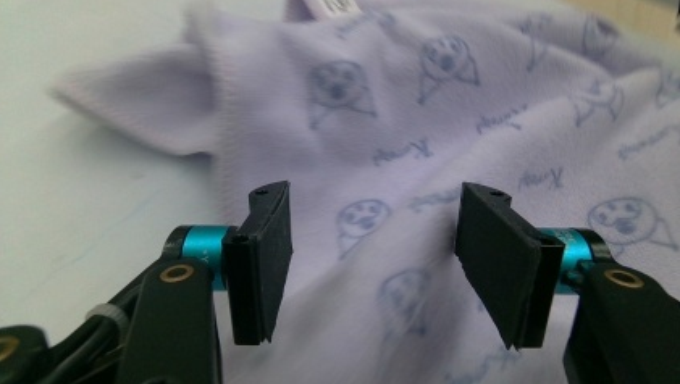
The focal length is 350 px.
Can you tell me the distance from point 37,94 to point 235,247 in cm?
15.3

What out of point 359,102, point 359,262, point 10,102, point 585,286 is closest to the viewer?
point 585,286

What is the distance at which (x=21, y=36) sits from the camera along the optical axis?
172 millimetres

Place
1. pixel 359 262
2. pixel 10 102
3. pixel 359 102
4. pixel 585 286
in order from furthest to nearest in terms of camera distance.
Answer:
1. pixel 10 102
2. pixel 359 102
3. pixel 359 262
4. pixel 585 286

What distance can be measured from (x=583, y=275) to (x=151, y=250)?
126 millimetres

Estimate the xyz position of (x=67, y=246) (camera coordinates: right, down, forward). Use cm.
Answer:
(-9.5, 1.9, 12.1)

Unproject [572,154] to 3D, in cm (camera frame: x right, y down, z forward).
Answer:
(8.6, -1.4, 12.9)

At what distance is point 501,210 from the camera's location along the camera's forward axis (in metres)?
0.08

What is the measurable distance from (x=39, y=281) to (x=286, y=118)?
3.83 inches

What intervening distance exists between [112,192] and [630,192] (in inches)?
7.43

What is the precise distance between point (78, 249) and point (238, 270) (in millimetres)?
88

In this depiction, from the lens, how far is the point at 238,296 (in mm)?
69

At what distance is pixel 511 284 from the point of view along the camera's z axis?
0.07 metres

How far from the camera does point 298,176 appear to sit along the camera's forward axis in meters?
0.11

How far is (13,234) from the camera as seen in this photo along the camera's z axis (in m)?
0.12

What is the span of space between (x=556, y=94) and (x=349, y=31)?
95 mm

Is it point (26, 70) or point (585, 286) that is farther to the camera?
point (26, 70)

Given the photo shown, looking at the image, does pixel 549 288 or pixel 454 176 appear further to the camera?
pixel 454 176

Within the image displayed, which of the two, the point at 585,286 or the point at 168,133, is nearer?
the point at 585,286

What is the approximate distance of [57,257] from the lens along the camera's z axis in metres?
0.12

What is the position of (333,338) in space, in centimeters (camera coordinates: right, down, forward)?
(-0.2, 3.6, 8.7)

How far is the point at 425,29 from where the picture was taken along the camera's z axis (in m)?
0.14

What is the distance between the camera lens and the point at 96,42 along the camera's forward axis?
0.571 ft
